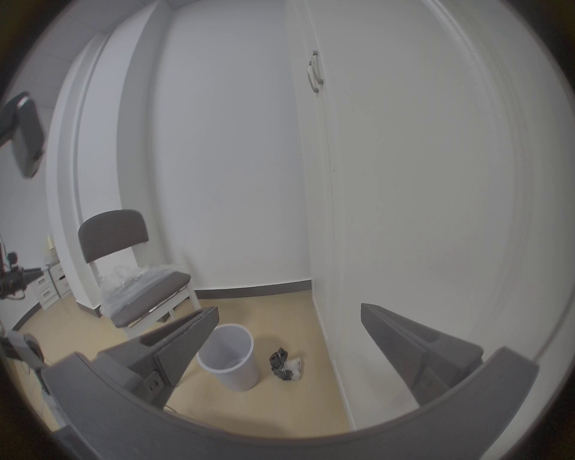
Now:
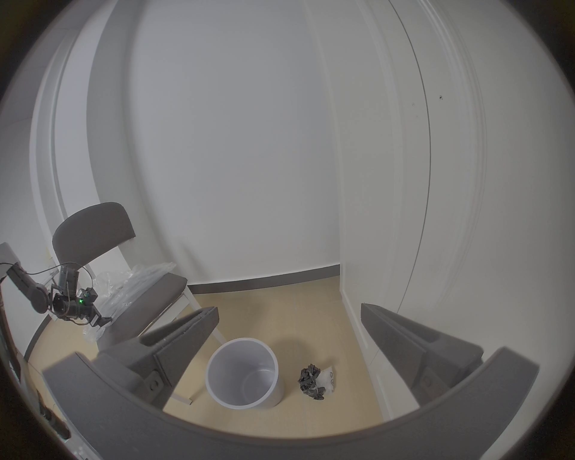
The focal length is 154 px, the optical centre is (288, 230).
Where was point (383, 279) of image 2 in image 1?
[327, 277]
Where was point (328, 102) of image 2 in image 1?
[303, 156]
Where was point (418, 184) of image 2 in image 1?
[331, 217]
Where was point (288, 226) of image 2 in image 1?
[272, 244]
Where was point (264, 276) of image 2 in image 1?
[251, 286]
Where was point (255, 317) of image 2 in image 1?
[240, 319]
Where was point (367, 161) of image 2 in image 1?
[317, 201]
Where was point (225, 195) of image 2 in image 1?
[225, 216]
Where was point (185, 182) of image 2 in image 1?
[193, 202]
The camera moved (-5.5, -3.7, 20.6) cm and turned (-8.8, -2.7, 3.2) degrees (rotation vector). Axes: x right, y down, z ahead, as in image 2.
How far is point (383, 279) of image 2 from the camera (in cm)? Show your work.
Match in image 1: (327, 277)
Lens distortion: too large to triangulate
Estimated depth ≈ 30.6 cm
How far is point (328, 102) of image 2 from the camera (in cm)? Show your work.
Match in image 1: (303, 156)
Lens distortion: too large to triangulate
Estimated depth ≈ 39.9 cm
